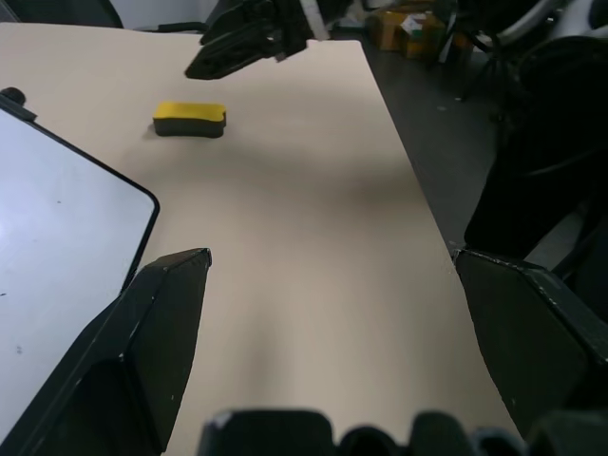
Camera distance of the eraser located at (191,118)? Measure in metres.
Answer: Around 0.358 m.
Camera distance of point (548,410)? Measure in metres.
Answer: Around 0.065 m.
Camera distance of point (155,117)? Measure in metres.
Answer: Around 0.357 m.
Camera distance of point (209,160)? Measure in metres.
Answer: Around 0.347 m.
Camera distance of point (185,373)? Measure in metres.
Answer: Around 0.080 m.
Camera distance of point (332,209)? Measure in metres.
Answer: Around 0.310 m.
